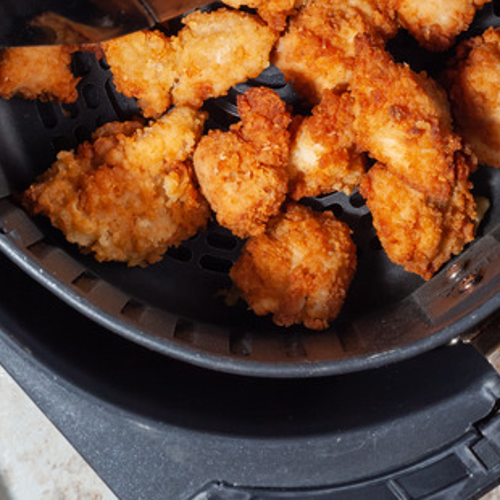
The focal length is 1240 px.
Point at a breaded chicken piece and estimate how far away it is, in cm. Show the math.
Location: (126, 189)
Endpoints: (34, 213), (191, 163)
Size in pixels = √((191 - 34)² + (213 - 163)²) = 165 px
Physical size ≈ 5.1 cm
Depth = focal length × physical size / size in pixels = 1240 × 5.1 / 165 = 38.3 cm
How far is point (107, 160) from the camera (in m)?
0.391
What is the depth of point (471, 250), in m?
0.400
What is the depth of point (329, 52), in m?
0.396
